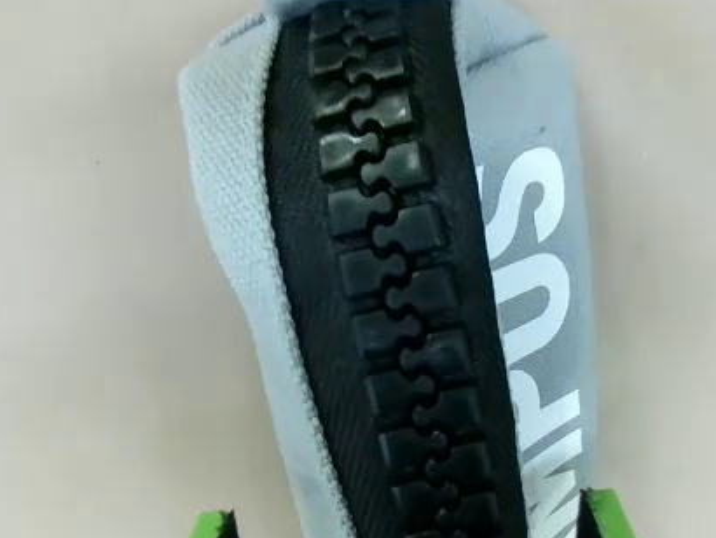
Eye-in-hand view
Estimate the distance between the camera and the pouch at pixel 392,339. 10.2 centimetres
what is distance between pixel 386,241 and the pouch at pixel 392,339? 1.6 centimetres
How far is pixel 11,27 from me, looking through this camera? 16.1 centimetres
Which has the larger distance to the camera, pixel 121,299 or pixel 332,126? Pixel 121,299
